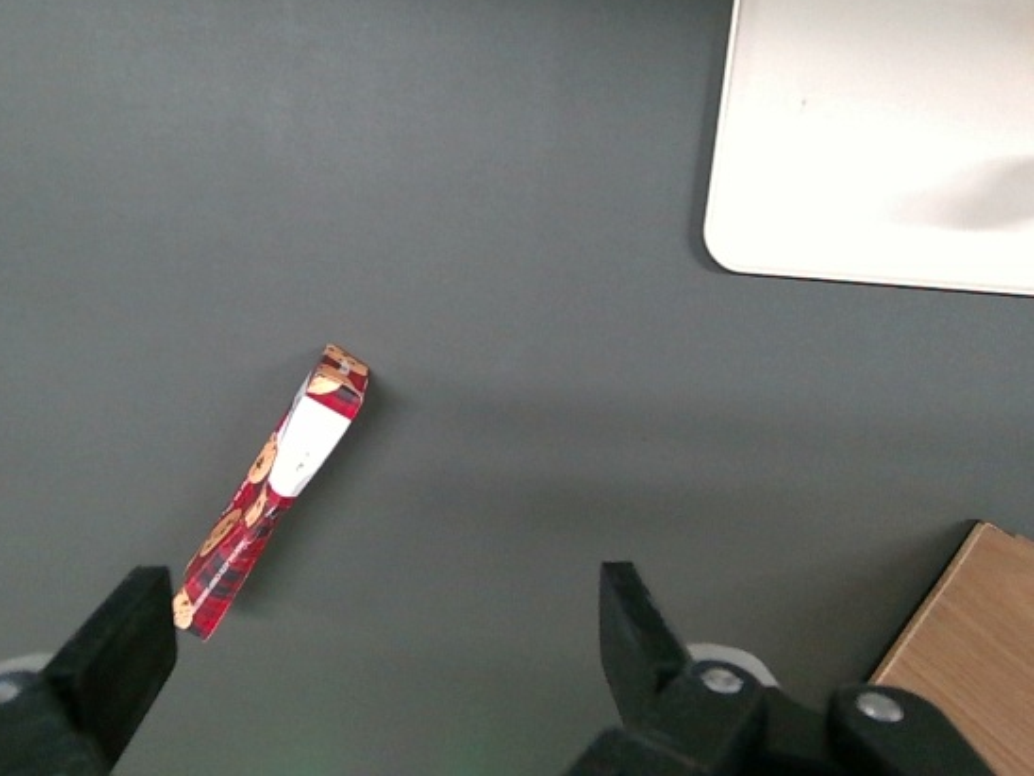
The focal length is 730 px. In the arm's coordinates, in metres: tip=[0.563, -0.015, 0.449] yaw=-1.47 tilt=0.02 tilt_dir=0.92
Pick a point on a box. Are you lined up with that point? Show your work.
Box: pixel (278, 488)
Where the gripper would land: (427, 315)
Gap right in the picture: about -0.109 m
Gap up in the picture: about -0.116 m
Picture right, in the arm's axes = (cos(yaw), sin(yaw)) = (cos(-1.47), sin(-1.47)) = (0.101, -0.995)
Picture up, in the arm's axes = (-sin(yaw), cos(yaw)) = (0.995, 0.101)
Move = gap right * picture right + gap up * picture up = -0.109 * (0.101, -0.995) + (-0.116) * (0.995, 0.101) = (-0.126, 0.097) m
New position = tip + move = (0.563, -0.015) + (-0.126, 0.097) = (0.437, 0.082) m
Distance to move = sqrt((-0.126)^2 + 0.097^2) = 0.159 m
Lined up (within 0.02 m)? 0.159 >= 0.02, so no
